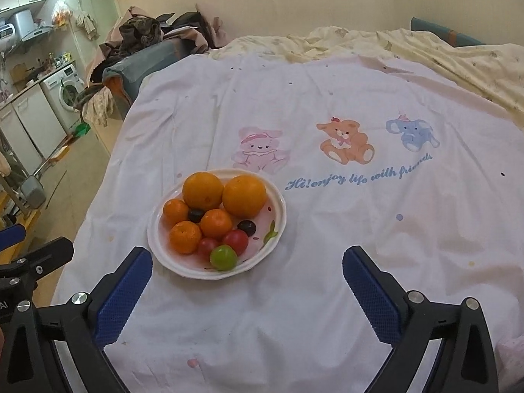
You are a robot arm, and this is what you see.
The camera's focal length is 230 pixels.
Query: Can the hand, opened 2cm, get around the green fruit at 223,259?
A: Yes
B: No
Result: B
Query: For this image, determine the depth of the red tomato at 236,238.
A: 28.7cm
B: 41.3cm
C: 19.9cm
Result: A
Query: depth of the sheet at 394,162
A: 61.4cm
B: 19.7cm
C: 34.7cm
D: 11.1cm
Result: C
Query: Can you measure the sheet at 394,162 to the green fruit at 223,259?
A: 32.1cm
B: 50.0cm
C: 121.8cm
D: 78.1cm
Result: A
